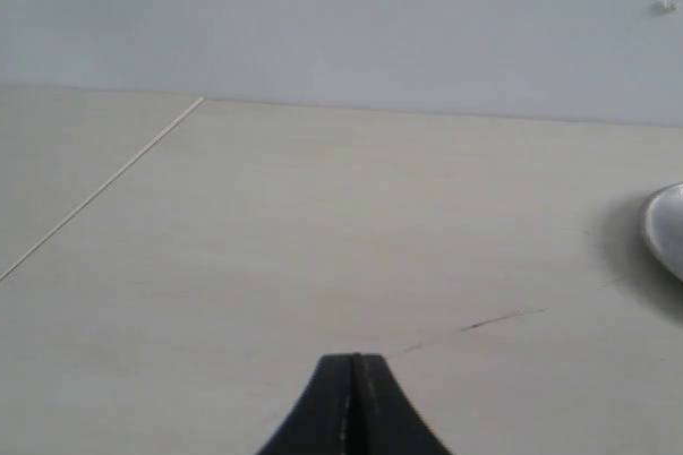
Q1. how far is the thin dark scratch at (479, 324) away from the gripper tips
Measure in inches. Format: JSON
A1. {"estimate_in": 10.9}

Q2. Tell me the distance from the viewpoint to the plate at (682, 233). Measure in inches. Format: JSON
A2. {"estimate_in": 17.7}

Q3. lateral offset of the plate at (682, 233) from the gripper fingers, in inches? Format: JSON Positive means right.
A3. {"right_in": 10.4}

